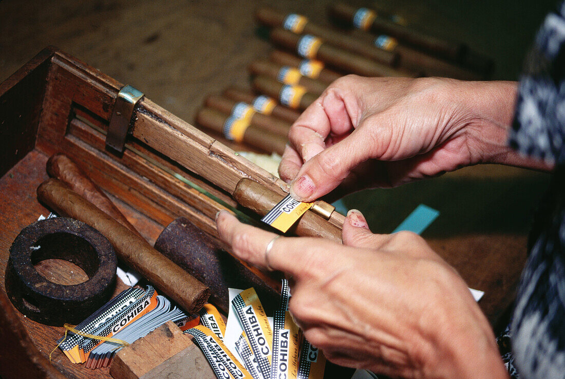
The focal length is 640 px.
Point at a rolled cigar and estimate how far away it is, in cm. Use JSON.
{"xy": [127, 246], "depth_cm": 37.7}
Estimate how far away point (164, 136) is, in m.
0.398
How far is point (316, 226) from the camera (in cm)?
36.1
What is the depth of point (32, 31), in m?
0.597
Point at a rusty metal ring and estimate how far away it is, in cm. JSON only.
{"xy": [67, 249], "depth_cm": 38.2}
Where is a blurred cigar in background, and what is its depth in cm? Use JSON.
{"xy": [332, 55], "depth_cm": 60.8}
